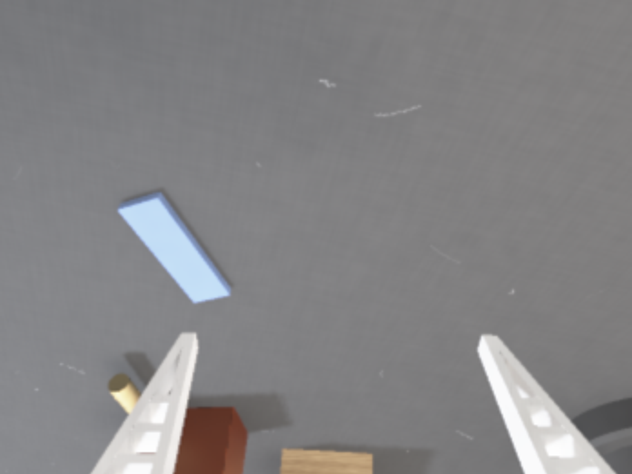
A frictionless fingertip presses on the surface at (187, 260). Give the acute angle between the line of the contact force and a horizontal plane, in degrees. 89
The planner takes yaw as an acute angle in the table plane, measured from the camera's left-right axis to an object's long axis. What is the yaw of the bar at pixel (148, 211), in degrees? 69
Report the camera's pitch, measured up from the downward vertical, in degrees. 44
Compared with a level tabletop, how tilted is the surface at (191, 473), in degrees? 90
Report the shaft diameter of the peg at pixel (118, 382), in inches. 0.5
